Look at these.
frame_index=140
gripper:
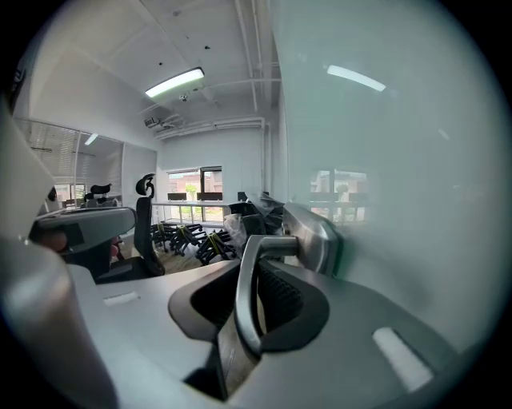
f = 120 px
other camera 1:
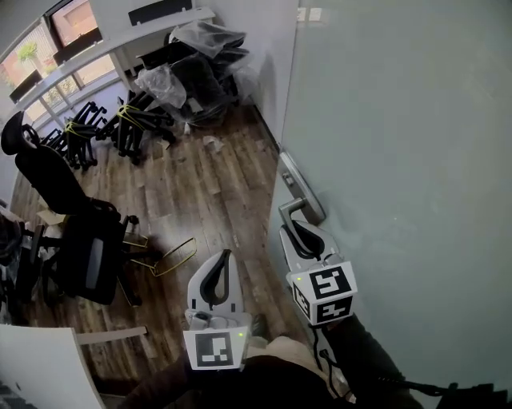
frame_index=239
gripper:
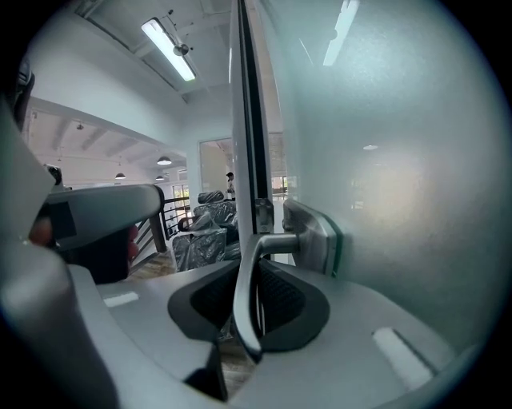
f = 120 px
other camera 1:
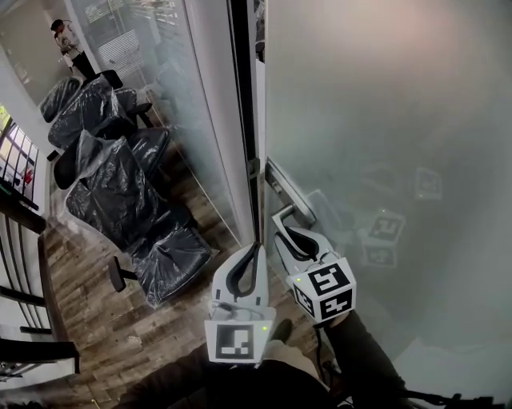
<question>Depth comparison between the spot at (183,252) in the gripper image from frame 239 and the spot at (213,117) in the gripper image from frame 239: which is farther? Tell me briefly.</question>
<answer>My answer is the spot at (213,117) in the gripper image from frame 239.</answer>
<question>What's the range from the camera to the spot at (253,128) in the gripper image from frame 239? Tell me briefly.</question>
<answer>That's 0.23m.</answer>
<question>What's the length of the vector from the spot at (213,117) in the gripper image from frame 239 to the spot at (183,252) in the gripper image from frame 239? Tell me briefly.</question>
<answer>The distance is about 3.55m.</answer>
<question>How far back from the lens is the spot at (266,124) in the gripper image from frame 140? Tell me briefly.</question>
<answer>About 2.94m from the camera.</answer>
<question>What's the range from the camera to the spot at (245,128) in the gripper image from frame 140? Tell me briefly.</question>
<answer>About 3.08m.</answer>
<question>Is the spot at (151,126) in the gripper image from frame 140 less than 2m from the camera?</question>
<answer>No</answer>
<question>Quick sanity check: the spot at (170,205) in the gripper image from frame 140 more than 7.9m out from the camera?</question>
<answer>No</answer>
